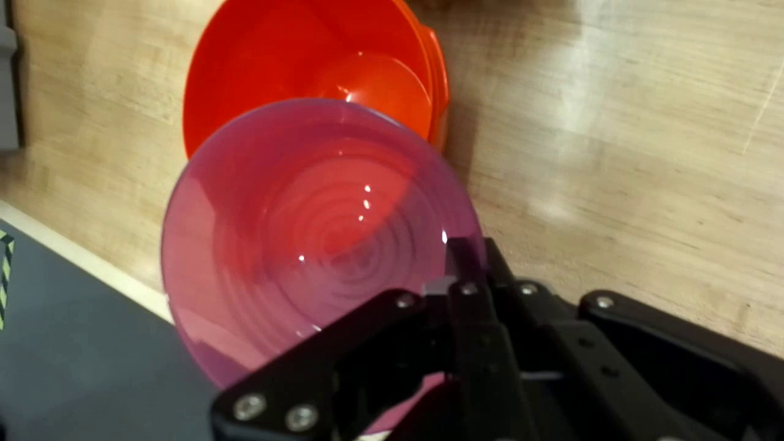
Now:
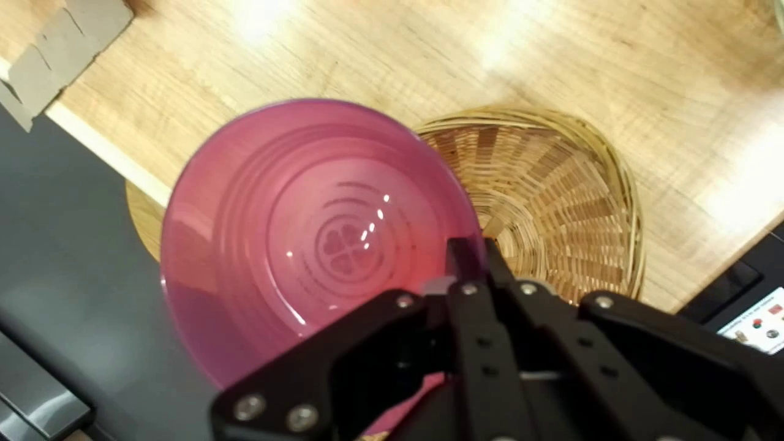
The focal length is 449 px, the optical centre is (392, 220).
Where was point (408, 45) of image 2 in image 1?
out of view
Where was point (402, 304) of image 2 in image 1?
on the gripper
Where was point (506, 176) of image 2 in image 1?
out of view
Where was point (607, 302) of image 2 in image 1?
on the gripper
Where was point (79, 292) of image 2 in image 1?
out of view
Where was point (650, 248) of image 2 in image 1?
out of view
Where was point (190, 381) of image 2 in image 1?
out of view
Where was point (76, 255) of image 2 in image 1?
out of view
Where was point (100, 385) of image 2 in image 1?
out of view
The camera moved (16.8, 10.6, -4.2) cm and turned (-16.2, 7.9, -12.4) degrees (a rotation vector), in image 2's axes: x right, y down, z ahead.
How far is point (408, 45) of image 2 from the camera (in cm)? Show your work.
Same point in image 1: out of view, so can't triangulate
Depth ≈ 27.6 cm
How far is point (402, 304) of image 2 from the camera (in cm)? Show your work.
Same point in image 1: it moves with the camera, so can't triangulate
Depth ≈ 11.6 cm
